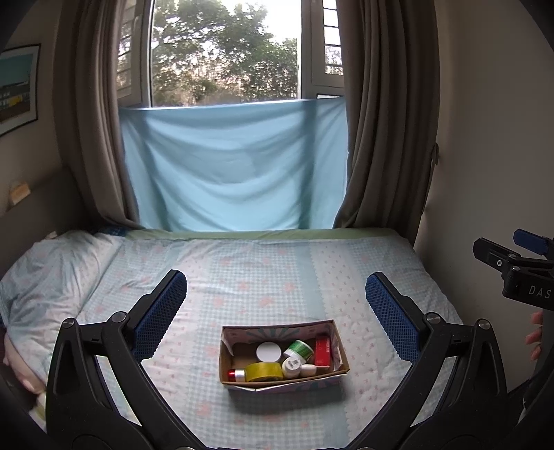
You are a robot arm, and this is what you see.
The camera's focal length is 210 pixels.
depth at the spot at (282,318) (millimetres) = 642
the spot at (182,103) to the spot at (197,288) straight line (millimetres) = 933
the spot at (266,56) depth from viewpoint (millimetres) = 883
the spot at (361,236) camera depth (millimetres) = 1008
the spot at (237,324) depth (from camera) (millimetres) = 620
